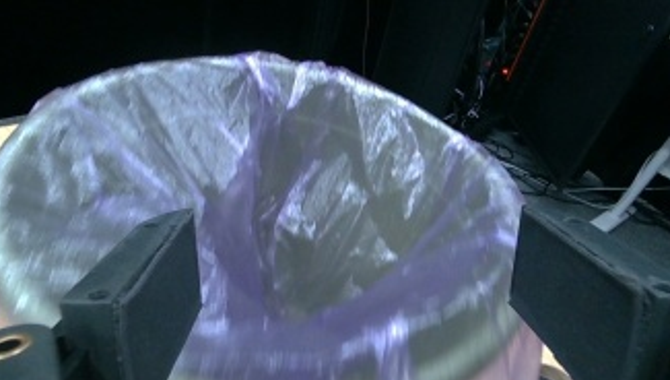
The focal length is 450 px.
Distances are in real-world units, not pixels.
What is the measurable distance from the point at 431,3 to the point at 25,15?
3.835 ft

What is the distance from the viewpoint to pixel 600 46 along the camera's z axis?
154.3 cm

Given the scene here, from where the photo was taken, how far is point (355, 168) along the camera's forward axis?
0.260 meters

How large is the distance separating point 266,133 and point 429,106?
145.0cm

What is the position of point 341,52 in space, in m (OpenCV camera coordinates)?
(0.020, -0.493, 1.624)

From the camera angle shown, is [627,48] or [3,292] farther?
[627,48]

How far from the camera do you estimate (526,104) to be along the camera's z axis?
75.97 inches

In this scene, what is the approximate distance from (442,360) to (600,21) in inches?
69.80

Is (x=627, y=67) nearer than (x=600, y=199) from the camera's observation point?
Yes

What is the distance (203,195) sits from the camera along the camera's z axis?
0.749 feet

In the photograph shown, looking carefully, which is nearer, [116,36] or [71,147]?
[71,147]

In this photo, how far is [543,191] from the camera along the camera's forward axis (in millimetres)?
1852

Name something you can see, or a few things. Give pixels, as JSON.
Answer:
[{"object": "bin", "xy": [254, 364]}]

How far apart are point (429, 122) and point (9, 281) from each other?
7.95 inches

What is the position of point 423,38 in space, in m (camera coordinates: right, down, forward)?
(0.298, -0.512, 1.538)

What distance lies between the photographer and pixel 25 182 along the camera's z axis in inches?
6.33

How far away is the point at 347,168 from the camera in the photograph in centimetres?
26.2

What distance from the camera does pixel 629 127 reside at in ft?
5.491
